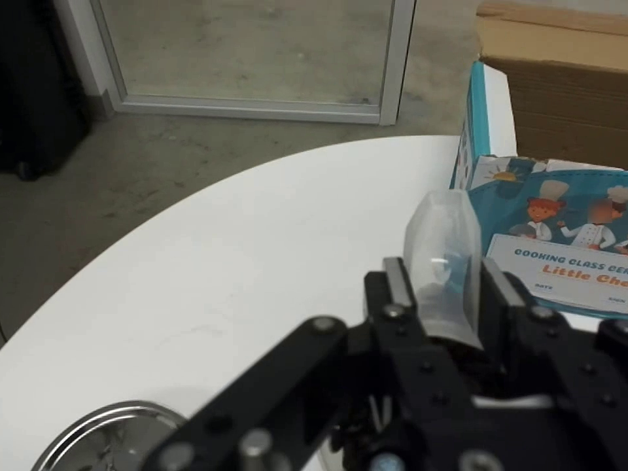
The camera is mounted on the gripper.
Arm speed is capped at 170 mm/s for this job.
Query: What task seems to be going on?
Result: The gripper seems to be holding a translucent object above a white table.
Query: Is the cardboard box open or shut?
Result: Open
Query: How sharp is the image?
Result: Slightly soft, with the gripper blurry
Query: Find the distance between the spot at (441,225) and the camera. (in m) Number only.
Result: 0.17
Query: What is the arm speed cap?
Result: The arm speed cap is 170 mm/s.
